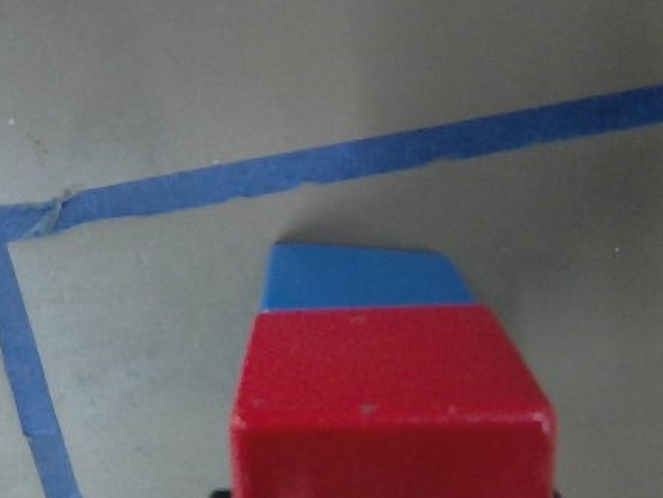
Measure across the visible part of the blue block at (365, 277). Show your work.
True size ≈ 5.0 cm
Opposite edges: (267, 277), (459, 277)
Apparent size = 459 - 267 = 192 px
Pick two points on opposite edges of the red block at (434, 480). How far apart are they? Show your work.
True size ≈ 4.8 cm
Opposite edges: (233, 480), (551, 480)
Apparent size = 551 - 233 = 318 px
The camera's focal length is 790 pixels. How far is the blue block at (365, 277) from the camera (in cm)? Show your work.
Distance = focal length · true size / apparent size = 790 · 5.0 / 192 = 20.6 cm
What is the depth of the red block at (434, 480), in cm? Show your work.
Distance = focal length · true size / apparent size = 790 · 4.8 / 318 = 11.9 cm
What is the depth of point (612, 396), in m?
0.226
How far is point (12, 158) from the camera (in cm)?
20.3
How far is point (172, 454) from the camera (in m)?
0.229
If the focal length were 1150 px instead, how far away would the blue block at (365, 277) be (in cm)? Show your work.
Distance = focal length · true size / apparent size = 1150 · 5.0 / 192 = 29.9 cm
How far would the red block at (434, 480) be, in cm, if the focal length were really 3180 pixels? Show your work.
Distance = focal length · true size / apparent size = 3180 · 4.8 / 318 = 48.0 cm
